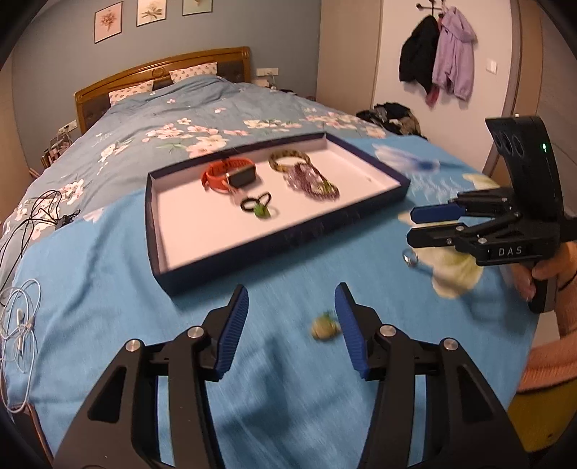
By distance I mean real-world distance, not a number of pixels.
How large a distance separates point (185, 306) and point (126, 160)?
1.678 ft

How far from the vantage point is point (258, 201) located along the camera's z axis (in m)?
0.24

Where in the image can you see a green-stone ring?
(258,207)

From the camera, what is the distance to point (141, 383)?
0.05m

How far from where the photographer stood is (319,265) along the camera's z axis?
190mm

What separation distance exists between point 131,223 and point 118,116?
1557mm

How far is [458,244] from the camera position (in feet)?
0.46

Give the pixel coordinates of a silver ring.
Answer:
(409, 257)

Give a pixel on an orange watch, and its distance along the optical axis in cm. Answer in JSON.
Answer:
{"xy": [229, 175], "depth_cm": 24.6}

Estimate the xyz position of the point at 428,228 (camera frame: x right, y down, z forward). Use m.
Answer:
(0.117, -0.004, 0.163)

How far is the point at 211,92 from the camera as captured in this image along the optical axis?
4.411 feet

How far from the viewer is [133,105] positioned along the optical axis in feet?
3.89

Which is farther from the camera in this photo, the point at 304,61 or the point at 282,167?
the point at 304,61

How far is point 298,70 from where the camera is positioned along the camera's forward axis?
2048mm

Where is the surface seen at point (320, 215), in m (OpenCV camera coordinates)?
(0.025, -0.015, 0.191)

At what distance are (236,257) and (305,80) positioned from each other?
8.902ft

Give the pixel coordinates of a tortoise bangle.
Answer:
(289, 159)

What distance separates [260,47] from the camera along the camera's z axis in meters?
1.68

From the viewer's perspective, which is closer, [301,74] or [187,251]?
[187,251]

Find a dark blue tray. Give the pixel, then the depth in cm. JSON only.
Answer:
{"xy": [281, 236], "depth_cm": 18.1}

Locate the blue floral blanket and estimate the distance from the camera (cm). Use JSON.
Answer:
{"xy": [108, 260], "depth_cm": 17.3}

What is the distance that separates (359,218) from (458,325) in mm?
151
